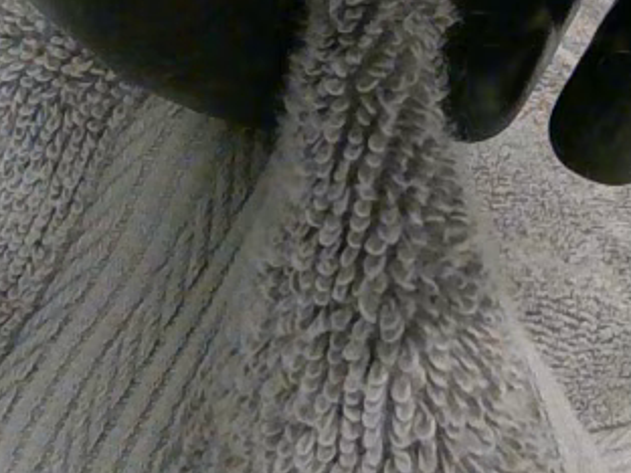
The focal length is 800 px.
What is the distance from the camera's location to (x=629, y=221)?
0.821 ft

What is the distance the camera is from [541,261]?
224mm

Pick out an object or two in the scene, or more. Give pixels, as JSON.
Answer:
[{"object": "towel", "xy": [352, 399]}]

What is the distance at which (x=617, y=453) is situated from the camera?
0.195 m

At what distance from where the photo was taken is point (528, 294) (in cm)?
21.5
